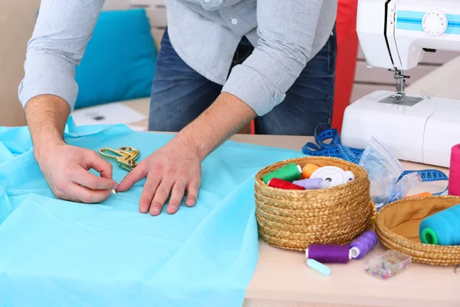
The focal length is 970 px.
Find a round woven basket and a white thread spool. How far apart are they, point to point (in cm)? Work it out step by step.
Round woven basket: at (313, 209), depth ≈ 138.4 cm
White thread spool: at (333, 175), depth ≈ 145.5 cm
Difference across the image ≈ 6.0 cm
Depth difference = 145.5 - 138.4 = 7.1 cm
Total distance = √(difference across the image² + depth difference²) = √(6.0² + 7.1²) = 9.3 cm
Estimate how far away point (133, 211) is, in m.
1.547
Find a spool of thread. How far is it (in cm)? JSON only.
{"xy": [329, 253], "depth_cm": 137.4}
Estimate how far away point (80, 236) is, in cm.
145.8
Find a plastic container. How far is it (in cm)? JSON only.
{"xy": [388, 265], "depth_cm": 135.6}
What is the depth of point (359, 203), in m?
1.420
